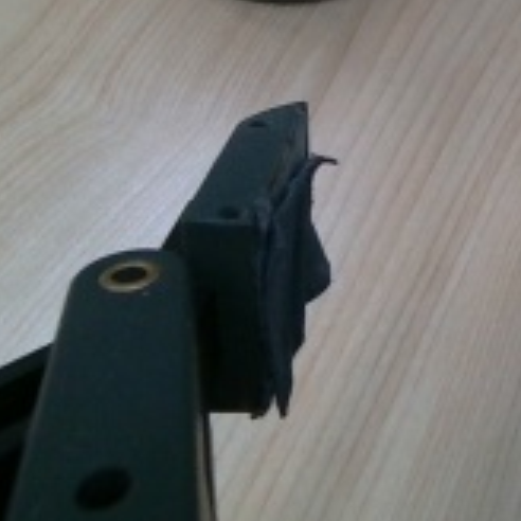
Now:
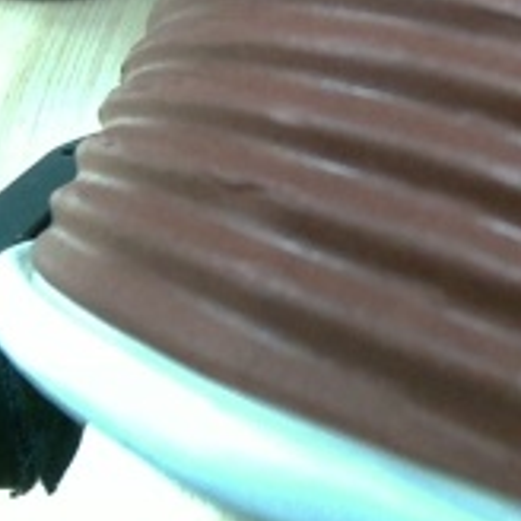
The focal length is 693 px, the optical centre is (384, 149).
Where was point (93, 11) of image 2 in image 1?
[282, 16]
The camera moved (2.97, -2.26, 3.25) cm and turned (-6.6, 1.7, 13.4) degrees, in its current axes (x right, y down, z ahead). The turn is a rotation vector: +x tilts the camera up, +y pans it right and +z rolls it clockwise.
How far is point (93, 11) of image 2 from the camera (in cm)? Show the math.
Match in image 1: (282, 16)
Lens distortion: small
With the camera's turn undone = (282, 16) rotated by (6.6, -1.7, -13.4) degrees = (219, -38)
Parallax in x = 219 − 93 = 126 px
Pixels from centre = 219 − 384 = -165 px
Depth = (focal length × move right − pixels from centre × move ahead) / parallax = (693 × 2.97 − (-165) × 3.25) / 126 = (2058.21 − (-536.25)) / 126 = 2594.46 / 126 = 20.6 cm
